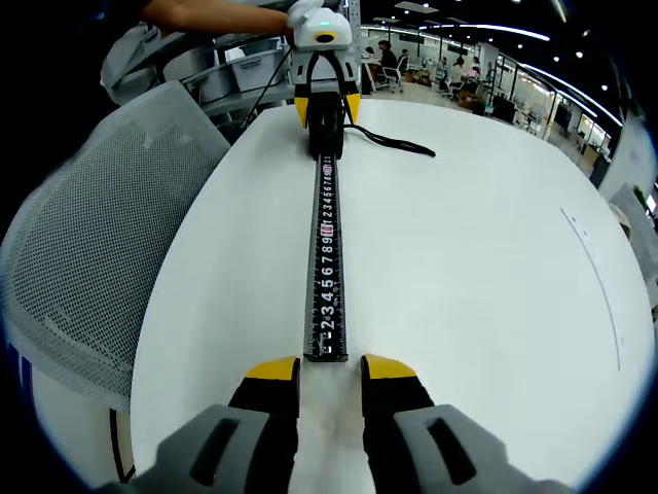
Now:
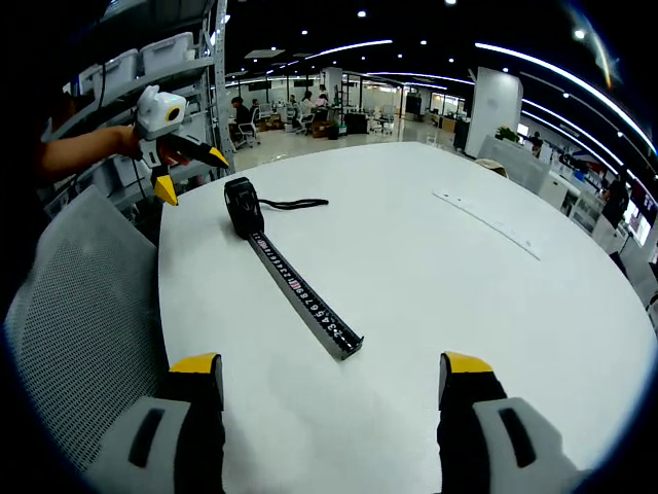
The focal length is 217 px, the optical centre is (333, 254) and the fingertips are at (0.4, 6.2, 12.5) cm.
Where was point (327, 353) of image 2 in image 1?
[301, 339]
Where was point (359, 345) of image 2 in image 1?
[342, 358]
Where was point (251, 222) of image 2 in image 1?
[326, 142]
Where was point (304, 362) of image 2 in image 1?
[269, 333]
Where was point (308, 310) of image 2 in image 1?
[316, 271]
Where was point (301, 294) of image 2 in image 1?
[324, 246]
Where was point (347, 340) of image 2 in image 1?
[331, 342]
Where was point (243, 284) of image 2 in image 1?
[278, 207]
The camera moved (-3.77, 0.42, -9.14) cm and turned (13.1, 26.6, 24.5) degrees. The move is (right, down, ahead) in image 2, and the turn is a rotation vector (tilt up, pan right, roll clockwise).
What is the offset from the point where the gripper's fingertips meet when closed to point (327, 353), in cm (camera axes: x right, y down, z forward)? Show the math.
In image 1: (301, 339)
Lens distortion: small
Corrected for the turn = (301, 339) rotated by (-13.1, -26.6, -24.5) degrees = (239, 457)
Disparity in y = 457 - 353 = 104 px
Pixels from centre = 457 - 254 = 203 px
Depth = (focal length * move down - pixels from centre * move ahead) / disparity = (217 * 0.42 - 203 * (-9.14)) / 104 = (91.14 - (-1855.42)) / 104 = 1946.56 / 104 = 18.7 cm
Right of the camera ≈ -0.5 cm
Down from the camera ≈ 9.2 cm
Offset = (right, down, depth) - fingertips = (-0.5, 9.2, 18.7) - (0.4, 6.2, 12.5) = (-0.9, 3.0, 6.2) cm
Between the fingers? no
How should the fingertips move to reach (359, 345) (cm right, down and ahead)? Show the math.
In image 1: (342, 358)
Lens distortion: small
Corrected for the turn = (342, 358) rotated by (-13.1, -26.6, -24.5) degrees = (298, 441)
Disparity in y = 441 - 345 = 96 px
Pixels from centre = 441 - 254 = 187 px
Depth = (focal length * move down - pixels from centre * move ahead) / disparity = (217 * 0.42 - 187 * (-9.14)) / 96 = (91.14 - (-1709.18)) / 96 = 1800.32 / 96 = 18.8 cm
Right of the camera ≈ 2.4 cm
Down from the camera ≈ 8.4 cm
Offset = (right, down, depth) - fingertips = (2.4, 8.4, 18.8) - (0.4, 6.2, 12.5) = (2.0, 2.2, 6.3) cm
Between the fingers? no
